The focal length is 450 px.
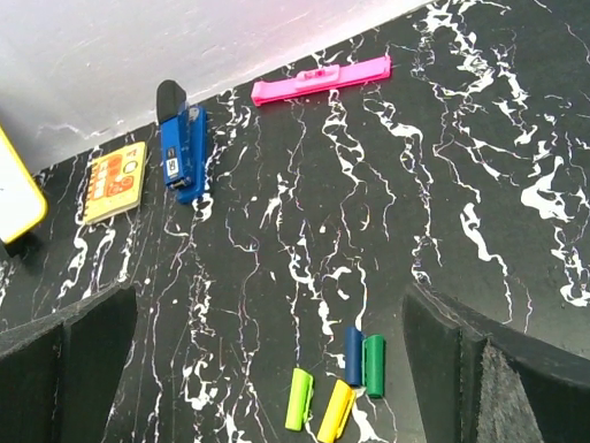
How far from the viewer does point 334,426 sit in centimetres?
29.5

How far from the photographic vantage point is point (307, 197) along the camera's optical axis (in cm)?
42.6

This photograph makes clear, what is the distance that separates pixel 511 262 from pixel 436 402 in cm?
23.3

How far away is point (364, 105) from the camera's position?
18.27 inches

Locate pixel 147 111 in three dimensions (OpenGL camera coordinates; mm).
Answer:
(-202, 151, -625)

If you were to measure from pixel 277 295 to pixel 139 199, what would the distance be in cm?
23.6

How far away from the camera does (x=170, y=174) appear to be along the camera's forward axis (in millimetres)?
473

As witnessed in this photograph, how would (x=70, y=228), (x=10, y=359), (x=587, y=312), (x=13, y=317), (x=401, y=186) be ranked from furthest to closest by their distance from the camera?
(x=70, y=228) → (x=13, y=317) → (x=401, y=186) → (x=587, y=312) → (x=10, y=359)

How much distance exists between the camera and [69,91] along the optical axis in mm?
601

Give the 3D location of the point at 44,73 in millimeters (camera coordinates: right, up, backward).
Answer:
(-320, 189, -580)

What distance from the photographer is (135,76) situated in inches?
23.13

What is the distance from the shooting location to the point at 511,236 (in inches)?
12.86

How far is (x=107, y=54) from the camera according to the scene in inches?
22.18

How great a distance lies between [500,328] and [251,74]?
529mm

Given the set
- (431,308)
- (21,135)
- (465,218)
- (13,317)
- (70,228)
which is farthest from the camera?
(21,135)

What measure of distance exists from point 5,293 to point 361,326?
17.77 inches

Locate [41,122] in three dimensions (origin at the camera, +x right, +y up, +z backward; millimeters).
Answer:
(-356, 139, -637)

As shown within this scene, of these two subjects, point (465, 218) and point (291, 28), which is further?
point (291, 28)

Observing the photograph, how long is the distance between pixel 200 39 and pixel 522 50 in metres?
0.354

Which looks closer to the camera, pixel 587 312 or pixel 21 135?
pixel 587 312

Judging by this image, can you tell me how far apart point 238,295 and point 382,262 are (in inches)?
5.08

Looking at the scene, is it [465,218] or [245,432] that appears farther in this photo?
[465,218]

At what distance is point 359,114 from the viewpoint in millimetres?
460
